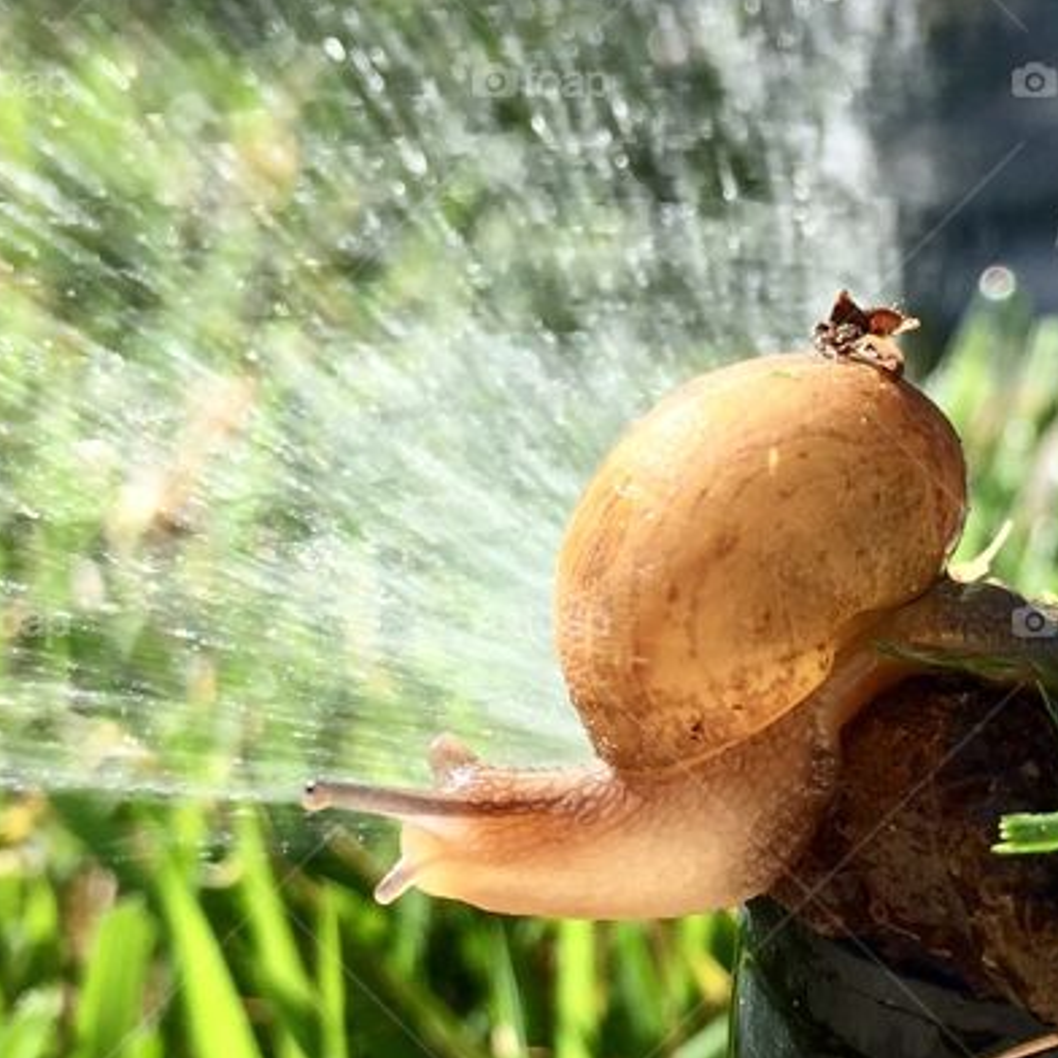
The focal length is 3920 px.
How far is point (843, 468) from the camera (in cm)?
15.2
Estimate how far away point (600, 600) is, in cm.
15.2
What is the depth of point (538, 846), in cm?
15.9
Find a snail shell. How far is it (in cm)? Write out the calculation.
Position in the image: (703, 641)
Endpoints: (508, 910), (897, 349)
Span in the image = √((897 - 508)² + (910 - 349)²) = 683 px
Physical span ≈ 2.7 cm
Depth = focal length × physical span / span in the image = 3920 × 2.7 / 683 = 15.5 cm
